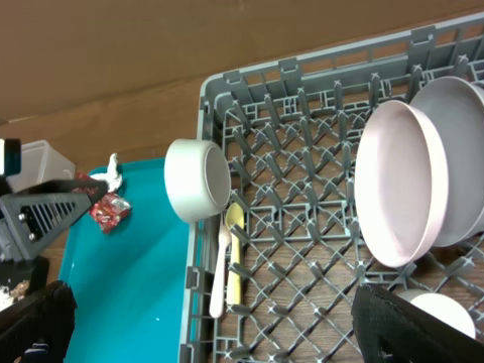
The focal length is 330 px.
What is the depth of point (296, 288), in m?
0.459
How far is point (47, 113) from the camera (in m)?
0.894
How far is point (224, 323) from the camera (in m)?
0.480
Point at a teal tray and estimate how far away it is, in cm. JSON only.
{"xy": [122, 271], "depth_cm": 59.3}
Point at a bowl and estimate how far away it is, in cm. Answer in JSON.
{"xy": [459, 106], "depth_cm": 33.7}
